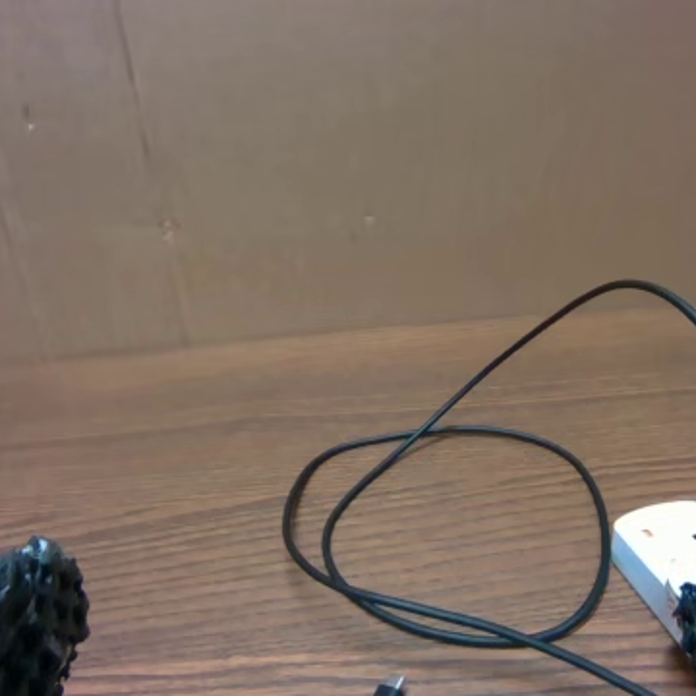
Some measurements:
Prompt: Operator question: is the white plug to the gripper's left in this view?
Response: no

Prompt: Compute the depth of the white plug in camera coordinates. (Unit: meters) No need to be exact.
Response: about 0.32 meters

